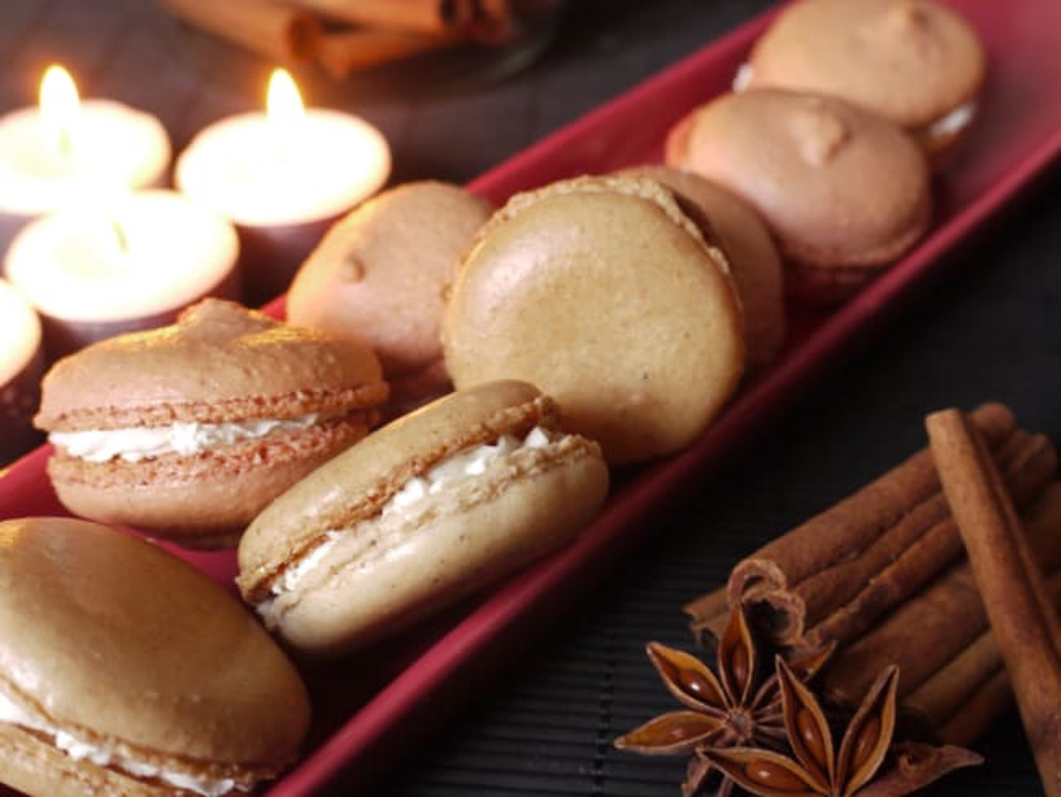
The estimated depth of the light brown macaron at (420, 516) from the camera is 22.8 centimeters.
The estimated depth of the blurred background candle at (283, 180) from the camera is 32.8 centimeters.
The estimated depth of the bottom macaron shell at (441, 559) from the camera is 22.7 centimeters.
The estimated depth of the macaron shell at (208, 374) from the camera is 24.2 centimeters.
